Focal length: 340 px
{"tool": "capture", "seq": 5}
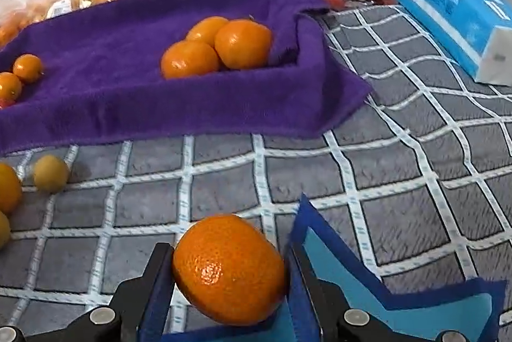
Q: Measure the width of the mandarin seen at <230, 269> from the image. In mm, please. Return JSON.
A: {"estimate_mm": 39}
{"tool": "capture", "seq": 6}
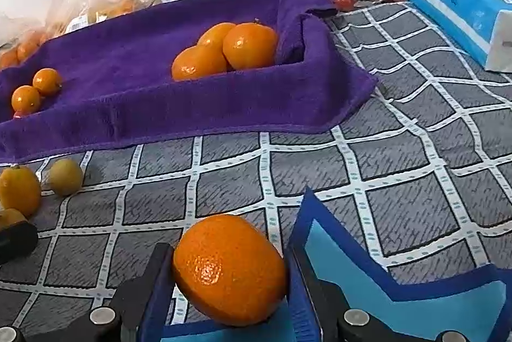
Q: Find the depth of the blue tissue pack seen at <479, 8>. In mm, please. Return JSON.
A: {"estimate_mm": 176}
